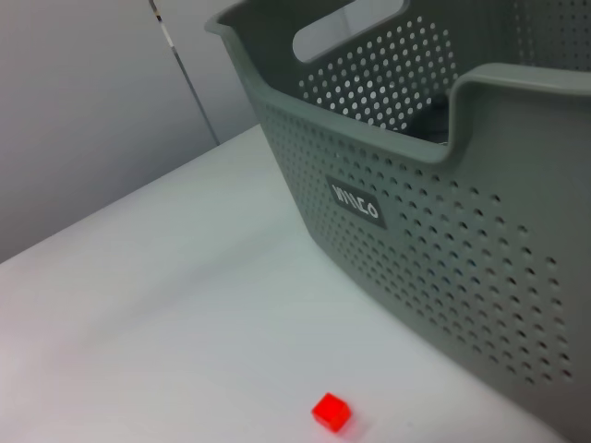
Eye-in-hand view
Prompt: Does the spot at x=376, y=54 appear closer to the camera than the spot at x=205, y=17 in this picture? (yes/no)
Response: yes

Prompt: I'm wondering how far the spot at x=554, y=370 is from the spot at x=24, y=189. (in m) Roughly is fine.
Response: about 0.73 meters

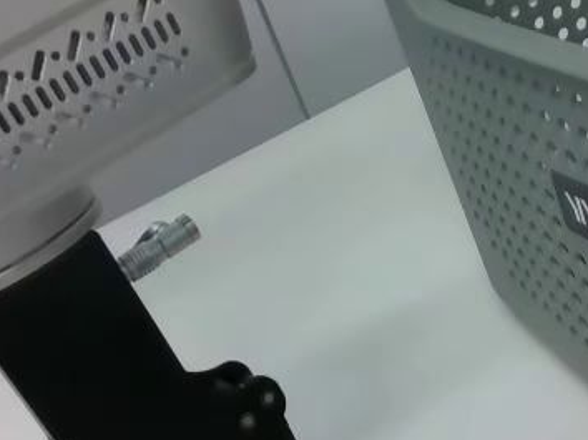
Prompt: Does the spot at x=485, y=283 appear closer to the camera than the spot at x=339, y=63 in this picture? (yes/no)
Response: yes

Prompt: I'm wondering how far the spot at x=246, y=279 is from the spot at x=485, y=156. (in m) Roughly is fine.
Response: about 0.23 meters

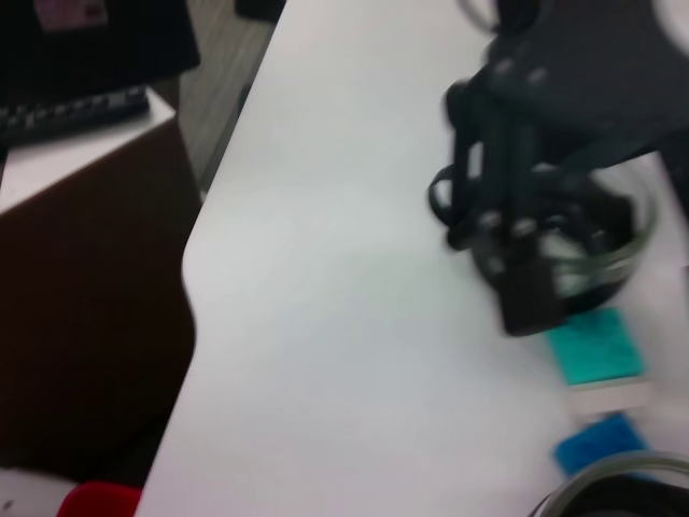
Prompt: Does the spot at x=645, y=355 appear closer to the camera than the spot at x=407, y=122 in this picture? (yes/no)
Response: yes

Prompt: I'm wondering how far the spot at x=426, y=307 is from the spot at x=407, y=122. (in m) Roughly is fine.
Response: about 0.12 meters

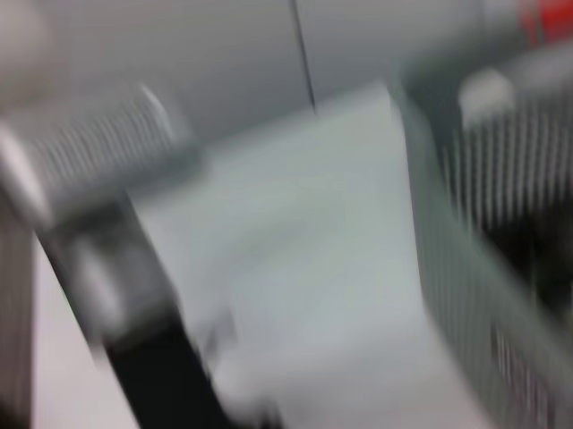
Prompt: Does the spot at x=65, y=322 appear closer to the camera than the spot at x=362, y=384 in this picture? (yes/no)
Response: no

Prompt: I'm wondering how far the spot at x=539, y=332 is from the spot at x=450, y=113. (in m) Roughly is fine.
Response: about 0.20 meters

